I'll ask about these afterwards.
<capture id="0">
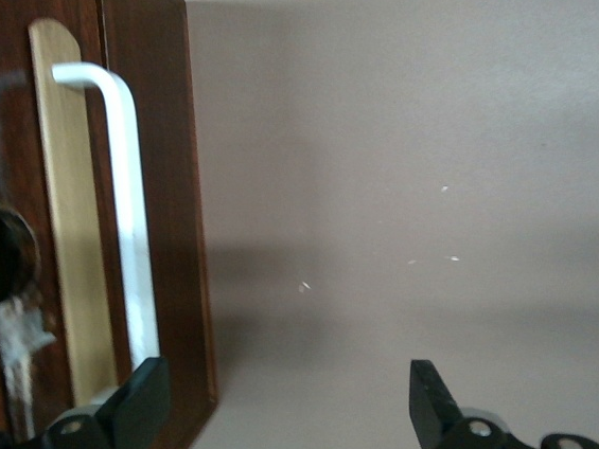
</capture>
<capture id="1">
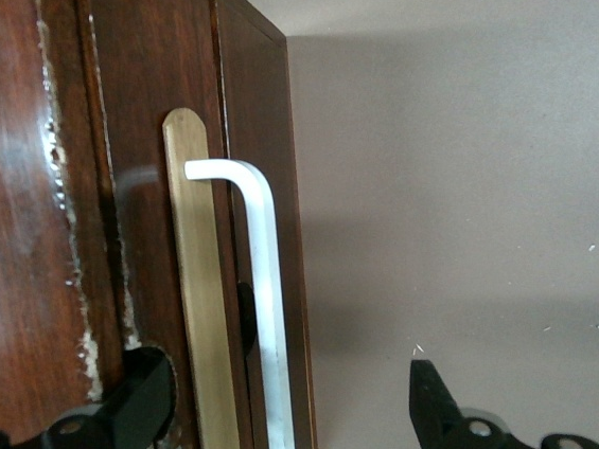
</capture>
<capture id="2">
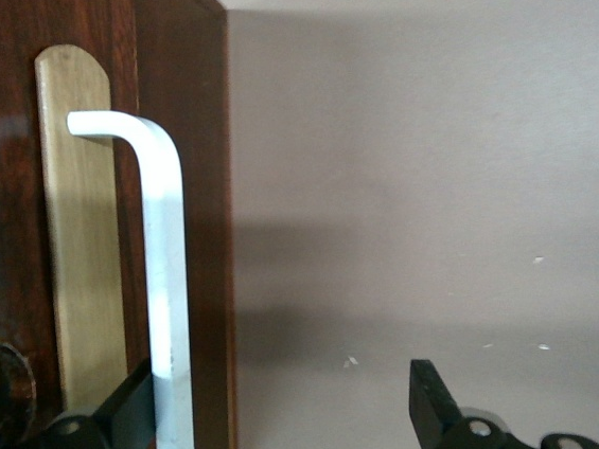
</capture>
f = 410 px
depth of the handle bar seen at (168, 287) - 130 millimetres
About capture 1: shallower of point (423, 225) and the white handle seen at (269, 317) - The white handle seen at (269, 317)
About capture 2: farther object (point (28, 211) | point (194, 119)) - Point (194, 119)
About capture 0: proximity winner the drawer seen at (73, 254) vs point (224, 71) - The drawer seen at (73, 254)
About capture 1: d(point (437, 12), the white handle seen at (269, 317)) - 234 millimetres
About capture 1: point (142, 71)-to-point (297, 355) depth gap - 157 millimetres
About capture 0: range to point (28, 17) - 180 millimetres
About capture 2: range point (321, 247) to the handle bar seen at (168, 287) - 159 millimetres
